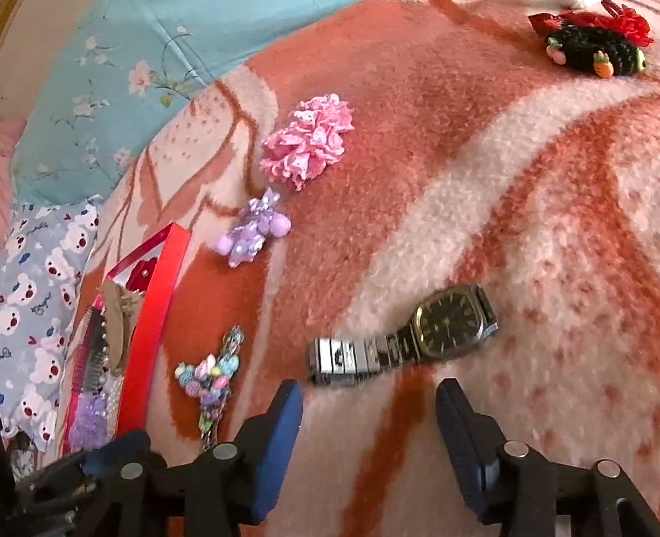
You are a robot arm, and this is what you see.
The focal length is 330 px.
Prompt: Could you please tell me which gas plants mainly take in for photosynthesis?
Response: Carbon dioxide

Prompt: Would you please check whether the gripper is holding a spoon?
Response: No, the gripper is not holding a spoon.

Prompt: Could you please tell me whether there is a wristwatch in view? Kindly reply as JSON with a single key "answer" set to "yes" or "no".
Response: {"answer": "yes"}

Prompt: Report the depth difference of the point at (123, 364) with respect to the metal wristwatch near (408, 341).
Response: The gap is 150 millimetres.

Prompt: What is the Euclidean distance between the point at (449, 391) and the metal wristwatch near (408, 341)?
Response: About 41 millimetres.

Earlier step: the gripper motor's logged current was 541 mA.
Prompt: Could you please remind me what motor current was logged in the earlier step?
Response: 541 mA

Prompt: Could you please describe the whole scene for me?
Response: Several small accessories, including a watch with a metal band, a pink ruffled item and some beaded pieces, are spread out on a fuzzy orange-red and cream blanket. A red-edged open box holding a comb and other small items is on the left, beside fabrics with floral and cartoon animal prints. Dark gripper jaws reach in from the bottom of the photo.

